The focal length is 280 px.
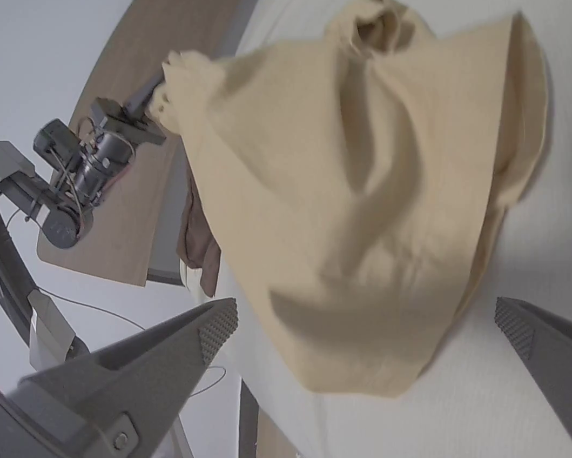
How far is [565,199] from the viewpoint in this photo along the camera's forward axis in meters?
0.076

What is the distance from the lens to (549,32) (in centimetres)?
7.4

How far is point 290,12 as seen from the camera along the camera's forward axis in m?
0.468

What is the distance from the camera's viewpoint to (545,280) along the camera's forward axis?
8.3 cm

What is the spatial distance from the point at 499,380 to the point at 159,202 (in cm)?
103.1

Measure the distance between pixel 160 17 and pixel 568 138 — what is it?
4.208 feet

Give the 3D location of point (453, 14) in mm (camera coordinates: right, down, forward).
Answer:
(108, -143, 129)

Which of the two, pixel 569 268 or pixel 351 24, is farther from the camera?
pixel 351 24

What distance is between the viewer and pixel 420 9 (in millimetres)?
158

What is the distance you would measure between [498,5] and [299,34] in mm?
360

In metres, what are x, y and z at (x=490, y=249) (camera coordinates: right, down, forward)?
(0.090, 0.014, 0.106)

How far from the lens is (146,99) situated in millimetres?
322

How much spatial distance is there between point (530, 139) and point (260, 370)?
0.323 metres

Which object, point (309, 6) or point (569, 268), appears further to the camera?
point (309, 6)

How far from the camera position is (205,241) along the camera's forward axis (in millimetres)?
545

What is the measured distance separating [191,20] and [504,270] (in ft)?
4.187

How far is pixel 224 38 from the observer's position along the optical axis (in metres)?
1.027

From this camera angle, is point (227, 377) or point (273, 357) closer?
point (273, 357)

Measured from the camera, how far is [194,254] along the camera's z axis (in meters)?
0.586

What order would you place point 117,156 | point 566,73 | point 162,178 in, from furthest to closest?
point 162,178 > point 117,156 > point 566,73

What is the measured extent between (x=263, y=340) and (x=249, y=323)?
4.2 centimetres

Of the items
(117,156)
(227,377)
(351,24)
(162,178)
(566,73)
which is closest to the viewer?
(566,73)

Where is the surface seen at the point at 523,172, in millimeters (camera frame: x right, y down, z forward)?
(99, -19, 89)
